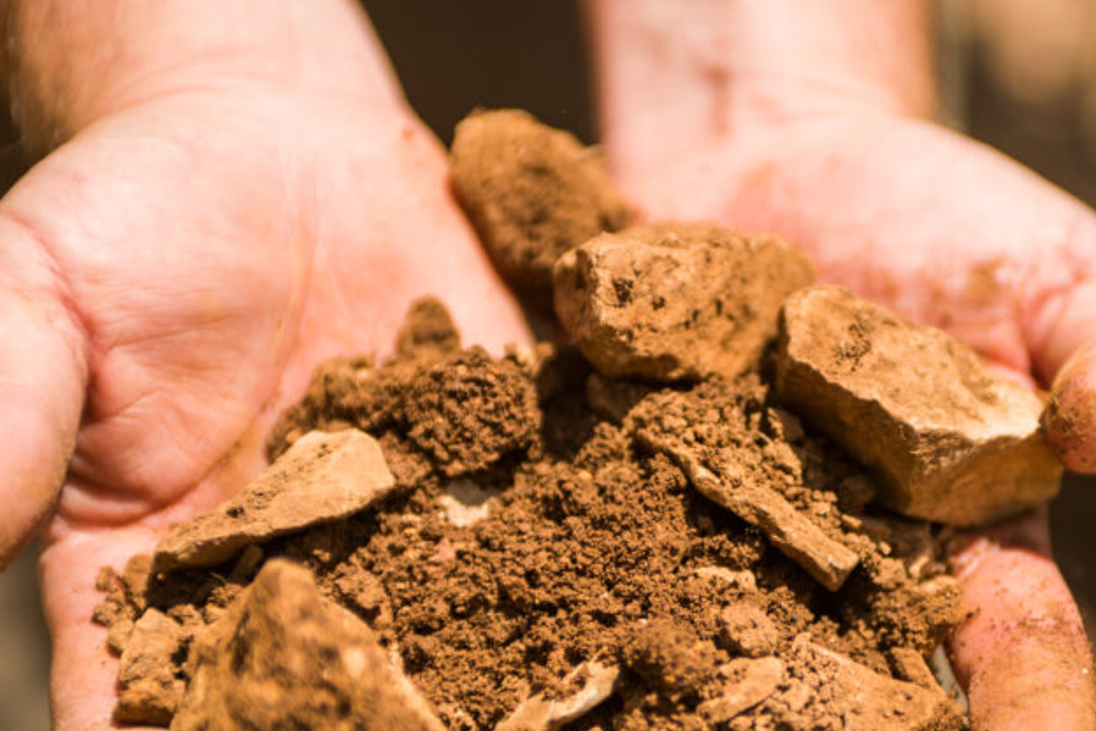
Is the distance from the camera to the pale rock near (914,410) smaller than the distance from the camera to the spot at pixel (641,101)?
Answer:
yes
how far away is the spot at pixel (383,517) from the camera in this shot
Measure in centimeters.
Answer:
Roughly 31.4cm from the viewpoint.
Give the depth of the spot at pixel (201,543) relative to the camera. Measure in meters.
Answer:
Close to 0.297m.
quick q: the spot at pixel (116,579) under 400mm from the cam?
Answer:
yes
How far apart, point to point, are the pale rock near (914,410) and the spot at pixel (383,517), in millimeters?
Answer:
About 110mm.
